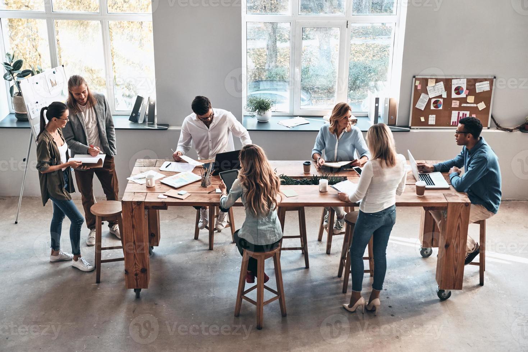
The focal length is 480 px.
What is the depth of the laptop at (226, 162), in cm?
407.0
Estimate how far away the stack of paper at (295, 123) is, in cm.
580.9
